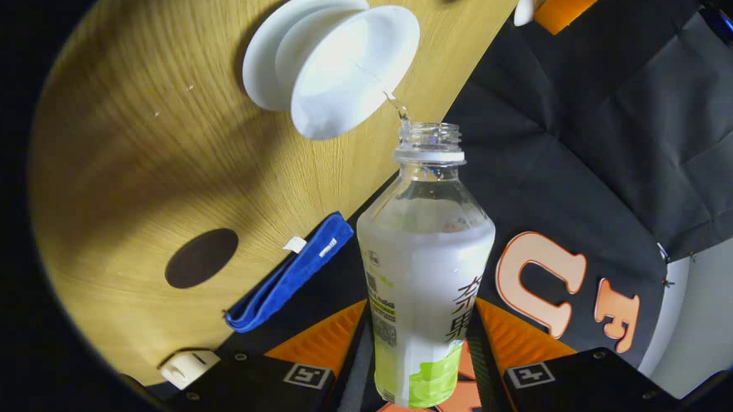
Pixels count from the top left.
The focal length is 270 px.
What's the z-distance of the spot at pixel (498,235) from the camera? I need it in cm.
Answer: Approximately 55.0 centimetres
Find the distance between the spot at pixel (226,339) and the camera. I need it in cm.
Answer: Approximately 42.7 centimetres
Say the depth of the spot at pixel (299,241). I need it in cm.
Answer: Approximately 41.3 centimetres
which one closer to camera, the spot at pixel (462,295) or the spot at pixel (237,161)?
Answer: The spot at pixel (462,295)
Which of the spot at pixel (592,14) and the spot at pixel (348,344) is at the front, depth-wise?
Answer: The spot at pixel (348,344)
Straight-line distance, the spot at pixel (498,235) to the spot at pixel (348,344)? I need it in cm.
Answer: Approximately 54.6 centimetres
